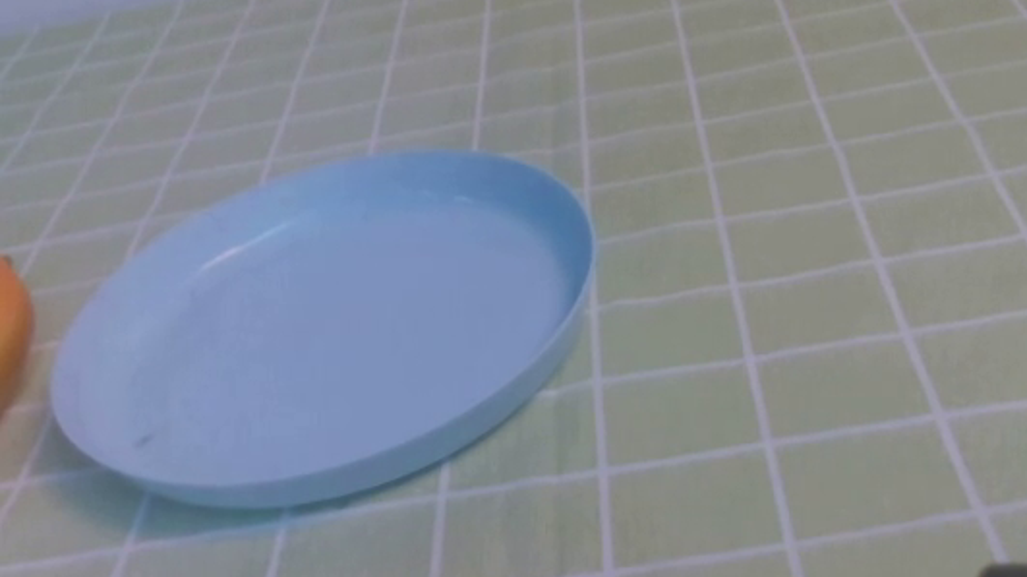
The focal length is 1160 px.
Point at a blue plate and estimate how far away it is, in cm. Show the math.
Position in the image: (331, 326)
Endpoints: (54, 420), (593, 249)
Size in pixels = √((593 - 54)² + (420 - 249)²) = 565 px
Actual size ≈ 18.0 cm
Depth = focal length · actual size / size in pixels = 1160 · 18.0 / 565 = 37.0 cm
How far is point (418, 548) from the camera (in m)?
0.320
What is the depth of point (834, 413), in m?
0.338
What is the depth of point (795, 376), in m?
0.352
